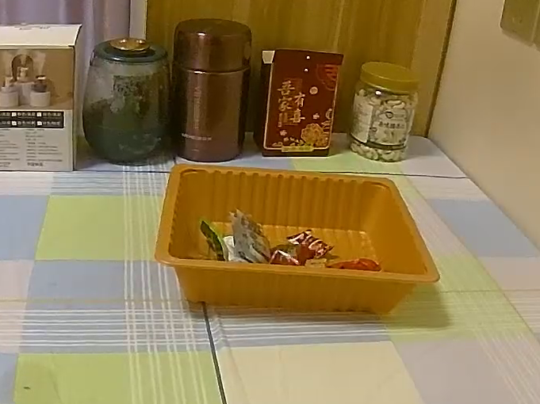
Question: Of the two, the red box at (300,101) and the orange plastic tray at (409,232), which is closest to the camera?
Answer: The orange plastic tray.

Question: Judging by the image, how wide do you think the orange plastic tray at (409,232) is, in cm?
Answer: 26.9 cm.

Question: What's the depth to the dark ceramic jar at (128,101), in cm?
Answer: 77.2 cm.

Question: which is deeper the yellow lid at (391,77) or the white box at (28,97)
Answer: The yellow lid.

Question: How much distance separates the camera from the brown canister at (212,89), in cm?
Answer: 79.4 cm.

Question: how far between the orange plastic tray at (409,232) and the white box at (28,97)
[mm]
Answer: 499 mm.

